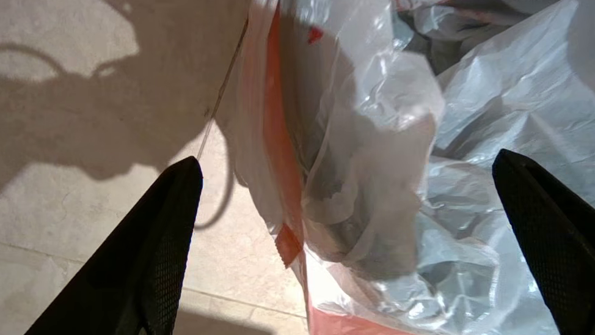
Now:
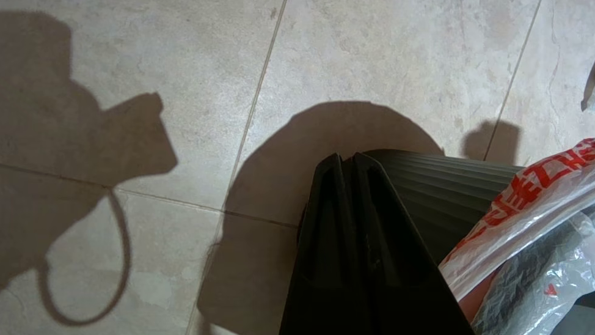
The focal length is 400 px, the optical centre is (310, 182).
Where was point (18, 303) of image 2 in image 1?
out of view
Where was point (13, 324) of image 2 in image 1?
out of view
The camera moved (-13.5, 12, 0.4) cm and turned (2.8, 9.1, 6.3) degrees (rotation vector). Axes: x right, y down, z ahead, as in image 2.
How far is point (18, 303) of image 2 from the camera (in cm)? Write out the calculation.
In image 1: out of view, so can't triangulate
Depth by eye ≈ 34.7 cm
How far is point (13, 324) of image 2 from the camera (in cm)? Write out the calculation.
In image 1: out of view, so can't triangulate
Depth by eye ≈ 35.1 cm
